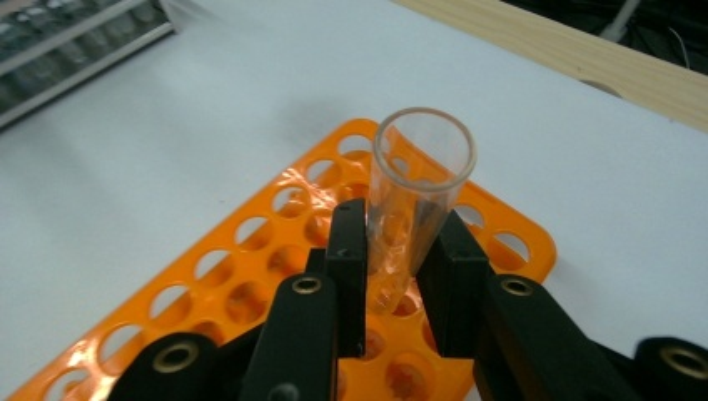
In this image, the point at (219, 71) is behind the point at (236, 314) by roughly 15.4 centimeters.
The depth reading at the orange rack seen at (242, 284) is 15.2 centimeters.
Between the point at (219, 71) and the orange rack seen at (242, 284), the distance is 21.6 centimeters.
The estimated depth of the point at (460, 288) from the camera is 7.4 centimeters.
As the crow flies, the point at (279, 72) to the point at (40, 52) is 17.1 centimeters.
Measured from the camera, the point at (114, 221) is 22.9 centimeters away.
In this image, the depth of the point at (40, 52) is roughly 26.3 centimeters.
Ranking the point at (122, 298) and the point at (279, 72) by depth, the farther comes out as the point at (279, 72).
